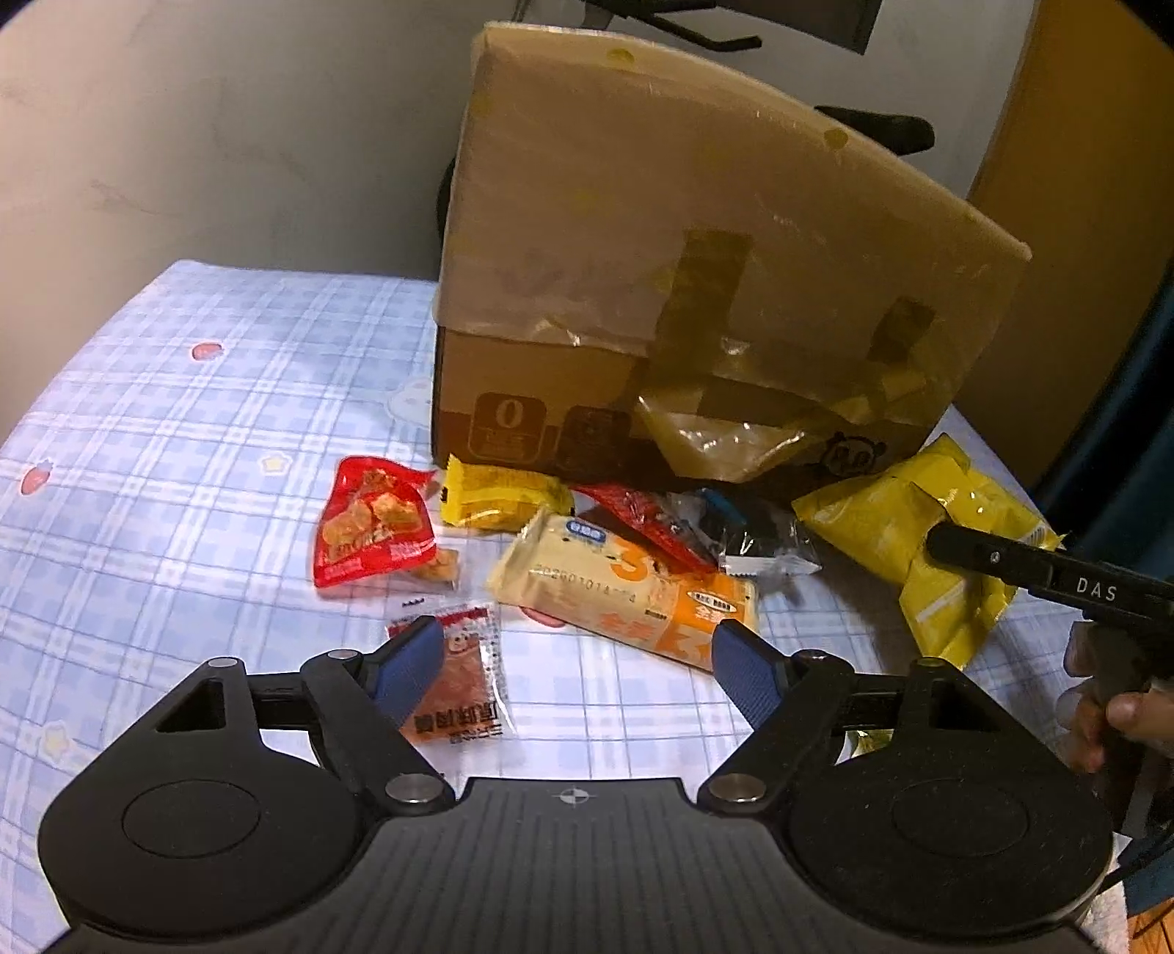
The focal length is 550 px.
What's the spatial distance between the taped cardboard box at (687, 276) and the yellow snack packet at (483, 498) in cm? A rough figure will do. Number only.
14
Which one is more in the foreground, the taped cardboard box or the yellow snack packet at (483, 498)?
taped cardboard box
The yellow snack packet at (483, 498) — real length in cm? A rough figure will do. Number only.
7
